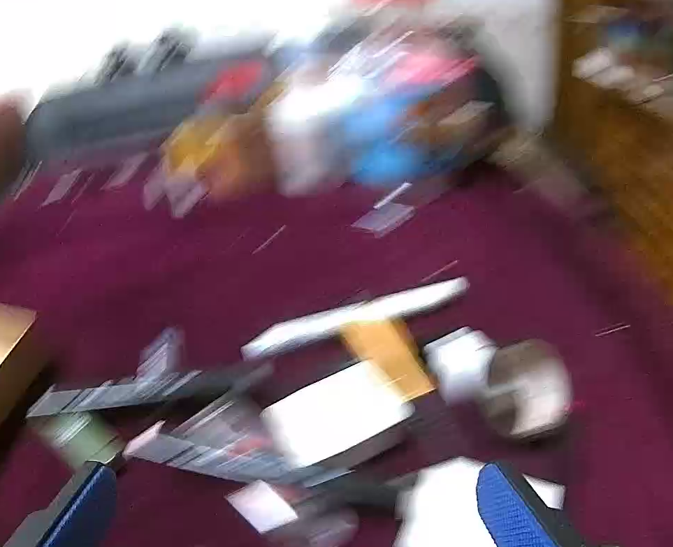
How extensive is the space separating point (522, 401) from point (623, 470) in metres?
0.08

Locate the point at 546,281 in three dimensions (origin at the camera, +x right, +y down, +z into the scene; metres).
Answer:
(0.177, 0.001, 0.334)

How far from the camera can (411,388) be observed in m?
0.23

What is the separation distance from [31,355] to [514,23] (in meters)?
1.84

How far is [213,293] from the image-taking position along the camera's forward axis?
1.113 feet

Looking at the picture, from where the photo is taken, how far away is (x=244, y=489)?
7.78 inches

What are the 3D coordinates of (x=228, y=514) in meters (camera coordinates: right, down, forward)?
(-0.053, 0.120, 0.187)

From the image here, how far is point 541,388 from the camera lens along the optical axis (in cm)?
21.9

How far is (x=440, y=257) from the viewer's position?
0.37m

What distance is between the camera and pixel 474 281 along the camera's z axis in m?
0.34

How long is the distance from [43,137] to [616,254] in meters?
1.77

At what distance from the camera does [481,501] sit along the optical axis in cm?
9.8

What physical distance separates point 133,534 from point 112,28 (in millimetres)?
1806

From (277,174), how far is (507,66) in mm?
1487

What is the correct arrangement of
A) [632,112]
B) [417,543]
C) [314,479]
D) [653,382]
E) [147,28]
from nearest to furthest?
[417,543] < [314,479] < [653,382] < [632,112] < [147,28]

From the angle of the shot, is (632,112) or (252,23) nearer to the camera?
(632,112)

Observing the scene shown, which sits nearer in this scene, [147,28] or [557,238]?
[557,238]

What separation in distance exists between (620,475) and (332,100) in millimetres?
434

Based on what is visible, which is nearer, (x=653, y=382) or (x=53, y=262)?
(x=653, y=382)

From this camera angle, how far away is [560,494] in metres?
0.18

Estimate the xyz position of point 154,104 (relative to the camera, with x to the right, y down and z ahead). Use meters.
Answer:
(-0.607, -0.610, 1.329)

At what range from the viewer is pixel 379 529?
0.589 feet

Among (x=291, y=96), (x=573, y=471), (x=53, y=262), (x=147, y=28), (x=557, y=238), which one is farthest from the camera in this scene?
(x=147, y=28)
